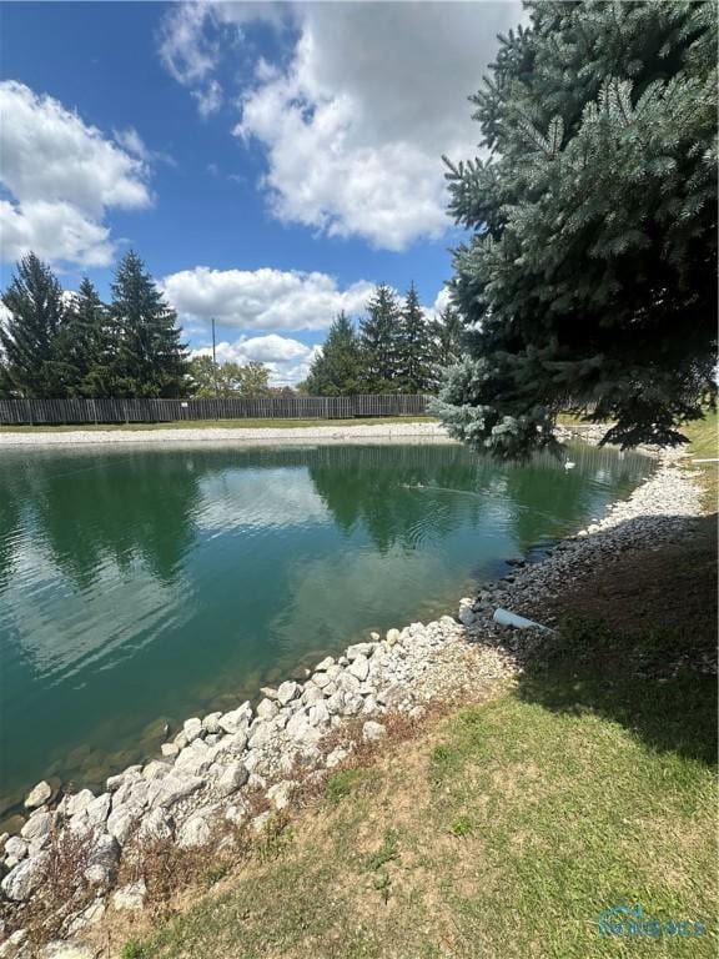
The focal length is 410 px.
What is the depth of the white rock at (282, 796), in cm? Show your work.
Edge pixels: (285, 779), (276, 809)
Real span ~ 28.3 cm
Apparent span = sqrt((285 - 276)**2 + (809 - 779)**2) = 31 px
Depth = focal length * real span / apparent span = 410 * 28.3 / 31 = 374.3 cm
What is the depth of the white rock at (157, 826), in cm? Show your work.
Edge pixels: (138, 829), (173, 829)
Real span ~ 30.7 cm
Apparent span = 173 - 138 = 35 px
Depth = focal length * real span / apparent span = 410 * 30.7 / 35 = 359.6 cm
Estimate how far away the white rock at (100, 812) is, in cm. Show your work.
Edge pixels: (99, 795), (99, 825)
Real span ~ 28.9 cm
Apparent span = 825 - 795 = 30 px
Depth = focal length * real span / apparent span = 410 * 28.9 / 30 = 395.0 cm
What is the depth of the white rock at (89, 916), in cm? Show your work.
Edge pixels: (68, 935), (105, 904)
Real span ~ 34.7 cm
Apparent span = sqrt((105 - 68)**2 + (935 - 904)**2) = 48 px
Depth = focal length * real span / apparent span = 410 * 34.7 / 48 = 296.4 cm
